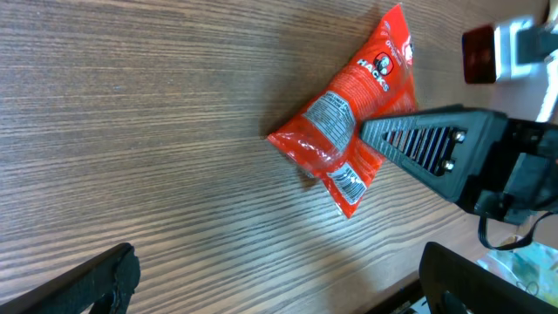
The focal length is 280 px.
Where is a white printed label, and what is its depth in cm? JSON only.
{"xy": [330, 116], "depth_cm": 21.8}
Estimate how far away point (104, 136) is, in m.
0.162
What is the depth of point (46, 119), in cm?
14.6
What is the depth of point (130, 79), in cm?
16.2
